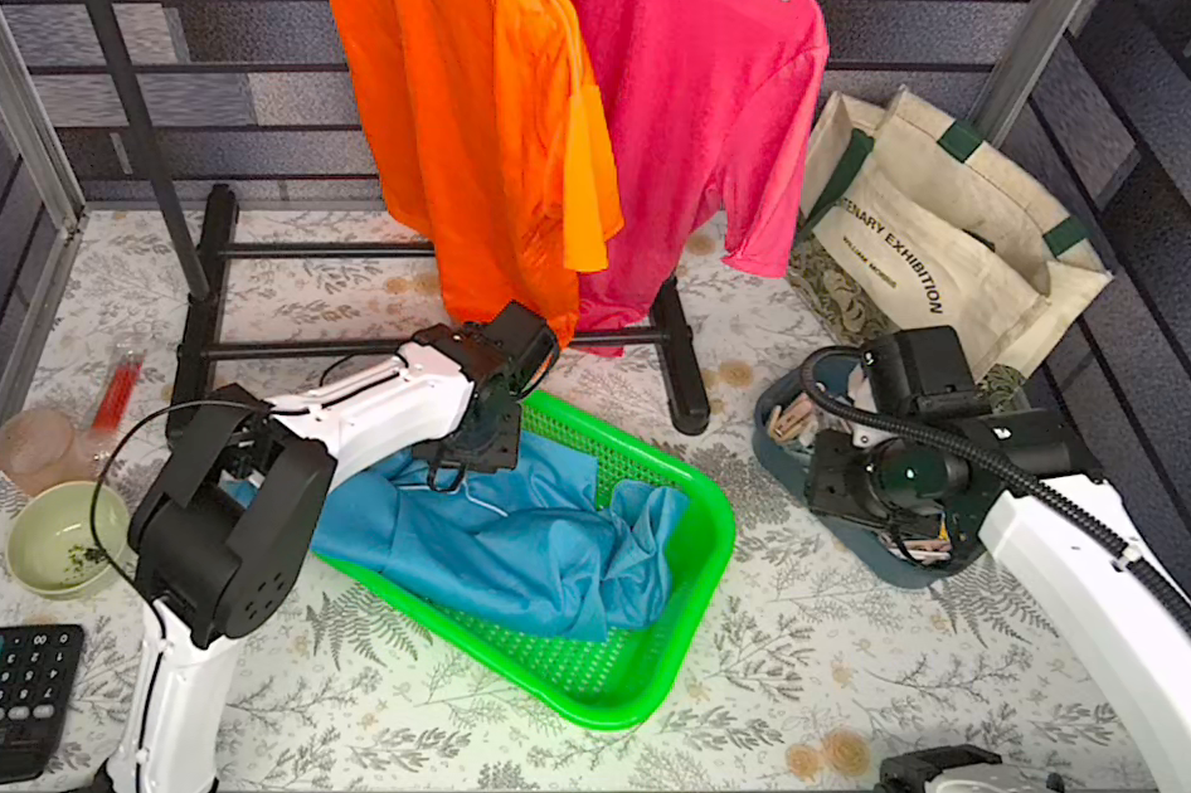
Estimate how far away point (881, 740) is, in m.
0.817
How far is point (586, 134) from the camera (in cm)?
66.2
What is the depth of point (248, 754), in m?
0.811
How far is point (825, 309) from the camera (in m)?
1.115
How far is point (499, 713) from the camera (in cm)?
83.1
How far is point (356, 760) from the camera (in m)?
0.807
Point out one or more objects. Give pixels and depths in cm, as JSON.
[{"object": "black clothes rack", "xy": [672, 298], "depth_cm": 111.3}]
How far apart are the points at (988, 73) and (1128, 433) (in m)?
0.453
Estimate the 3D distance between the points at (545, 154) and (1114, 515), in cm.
44.0
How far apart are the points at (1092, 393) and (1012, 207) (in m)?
0.215
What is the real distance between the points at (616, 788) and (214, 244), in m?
0.754
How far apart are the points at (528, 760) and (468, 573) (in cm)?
16.7
